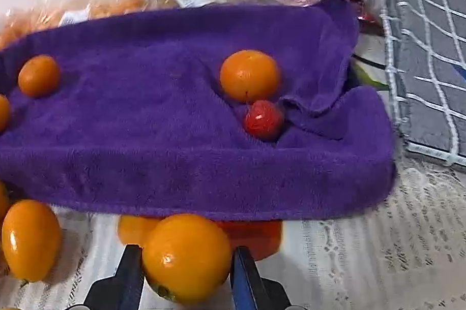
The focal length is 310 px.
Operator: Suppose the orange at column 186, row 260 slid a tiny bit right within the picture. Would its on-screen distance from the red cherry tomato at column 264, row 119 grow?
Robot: no
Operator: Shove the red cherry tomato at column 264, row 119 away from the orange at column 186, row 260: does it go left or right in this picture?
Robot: right
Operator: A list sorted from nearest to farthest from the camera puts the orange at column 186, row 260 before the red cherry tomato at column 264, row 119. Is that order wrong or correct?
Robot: correct
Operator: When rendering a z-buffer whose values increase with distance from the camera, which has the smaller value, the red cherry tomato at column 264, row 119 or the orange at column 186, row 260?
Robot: the orange
